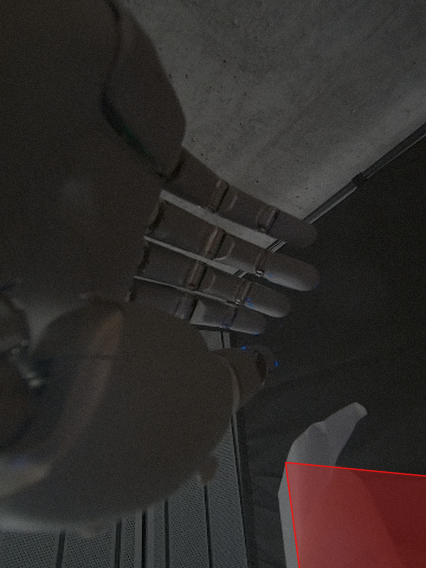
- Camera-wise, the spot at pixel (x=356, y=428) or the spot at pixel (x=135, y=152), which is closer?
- The spot at pixel (x=135, y=152)
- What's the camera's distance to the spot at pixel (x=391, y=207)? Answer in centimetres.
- 59 centimeters
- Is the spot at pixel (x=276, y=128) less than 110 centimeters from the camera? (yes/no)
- Yes
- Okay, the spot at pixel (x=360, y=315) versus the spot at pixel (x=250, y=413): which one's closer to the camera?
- The spot at pixel (x=360, y=315)
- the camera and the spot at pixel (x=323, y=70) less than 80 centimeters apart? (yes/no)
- Yes
